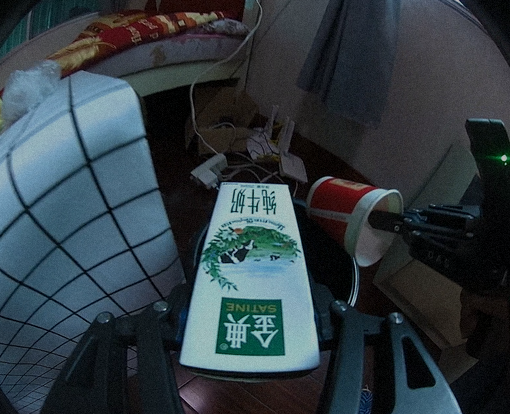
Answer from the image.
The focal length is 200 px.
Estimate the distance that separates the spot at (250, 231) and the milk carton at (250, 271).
About 2.7 centimetres apart.
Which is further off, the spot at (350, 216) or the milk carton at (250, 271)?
The spot at (350, 216) is deeper.
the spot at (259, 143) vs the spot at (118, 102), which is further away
The spot at (259, 143) is deeper.
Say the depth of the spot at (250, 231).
It's 11.1 centimetres away.
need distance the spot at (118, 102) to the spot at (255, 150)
They're about 74.0 centimetres apart.
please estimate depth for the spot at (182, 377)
Estimated at 28.9 centimetres.
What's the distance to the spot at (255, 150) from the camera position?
That's 79.6 centimetres.
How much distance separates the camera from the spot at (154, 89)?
The camera is 57.0 centimetres from the spot at (154, 89).
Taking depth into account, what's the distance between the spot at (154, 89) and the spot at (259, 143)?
Estimated: 47.0 centimetres.
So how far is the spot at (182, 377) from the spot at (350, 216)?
Somewhere around 44.1 centimetres.
